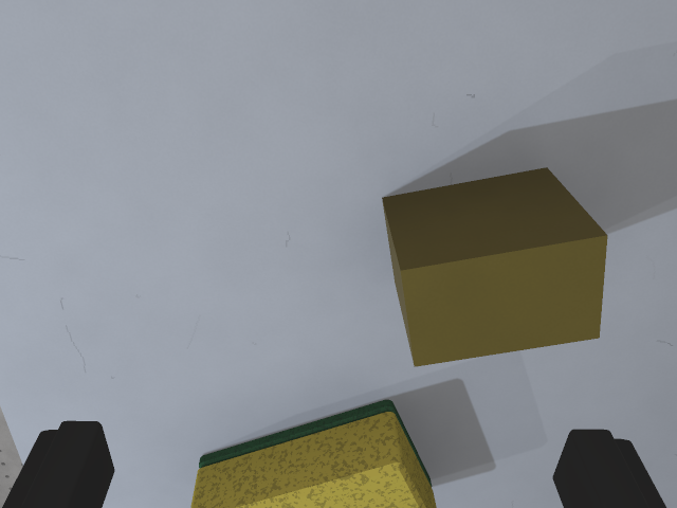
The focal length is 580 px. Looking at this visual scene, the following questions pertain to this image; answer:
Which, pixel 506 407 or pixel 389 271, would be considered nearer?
pixel 389 271

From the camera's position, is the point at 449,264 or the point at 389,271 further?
the point at 389,271

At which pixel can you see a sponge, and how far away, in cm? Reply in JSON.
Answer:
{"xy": [321, 467], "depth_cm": 23.8}

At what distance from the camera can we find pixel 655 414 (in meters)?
0.268

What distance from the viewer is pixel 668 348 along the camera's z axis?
0.247m

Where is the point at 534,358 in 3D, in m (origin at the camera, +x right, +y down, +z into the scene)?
(0.082, 0.044, 0.247)

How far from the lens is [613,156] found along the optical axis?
200mm

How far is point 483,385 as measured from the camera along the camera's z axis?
0.254 metres

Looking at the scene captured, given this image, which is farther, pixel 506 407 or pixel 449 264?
pixel 506 407

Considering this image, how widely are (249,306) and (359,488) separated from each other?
0.085m

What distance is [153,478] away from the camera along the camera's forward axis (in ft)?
0.909

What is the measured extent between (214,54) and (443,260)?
0.093 meters

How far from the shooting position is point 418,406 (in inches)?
10.20

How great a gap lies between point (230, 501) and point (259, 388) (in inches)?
1.86

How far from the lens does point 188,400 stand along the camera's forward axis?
251 millimetres

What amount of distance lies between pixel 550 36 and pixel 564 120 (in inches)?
1.10

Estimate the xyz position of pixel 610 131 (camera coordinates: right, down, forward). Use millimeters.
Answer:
(90, -40, 195)

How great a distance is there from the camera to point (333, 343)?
23.7 centimetres

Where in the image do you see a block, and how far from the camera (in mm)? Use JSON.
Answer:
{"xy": [495, 267], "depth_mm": 165}
